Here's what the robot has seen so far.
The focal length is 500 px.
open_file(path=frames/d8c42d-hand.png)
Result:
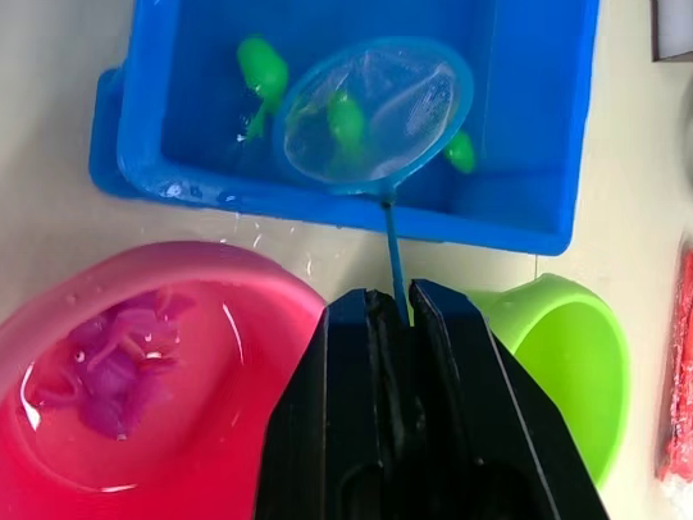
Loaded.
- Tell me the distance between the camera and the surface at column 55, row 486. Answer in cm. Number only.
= 17.2
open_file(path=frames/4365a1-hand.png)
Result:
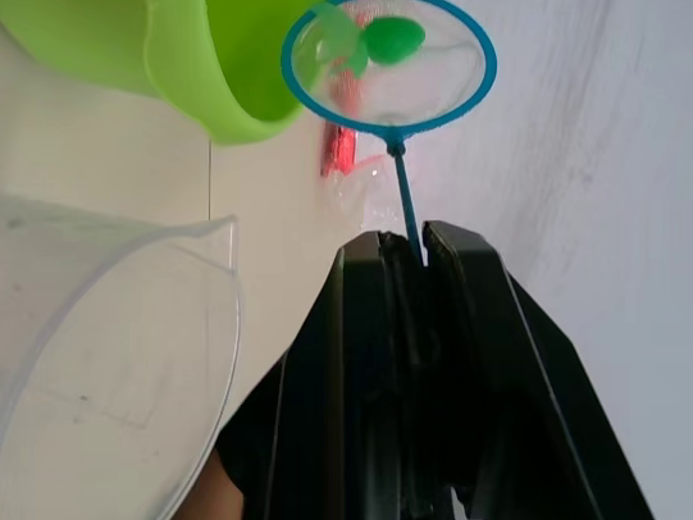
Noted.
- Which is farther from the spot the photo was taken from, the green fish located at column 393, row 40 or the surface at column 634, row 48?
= surface at column 634, row 48
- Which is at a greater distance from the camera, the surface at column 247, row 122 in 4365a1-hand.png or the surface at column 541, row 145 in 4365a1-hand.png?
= surface at column 541, row 145 in 4365a1-hand.png
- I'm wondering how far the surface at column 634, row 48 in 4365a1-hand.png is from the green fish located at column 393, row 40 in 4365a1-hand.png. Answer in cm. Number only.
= 58.5
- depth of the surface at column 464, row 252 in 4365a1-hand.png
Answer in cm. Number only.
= 7.0
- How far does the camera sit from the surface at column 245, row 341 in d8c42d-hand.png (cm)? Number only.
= 20.2
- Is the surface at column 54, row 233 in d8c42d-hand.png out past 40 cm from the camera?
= No.
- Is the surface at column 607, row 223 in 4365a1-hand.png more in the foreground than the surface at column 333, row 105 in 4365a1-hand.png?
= No.
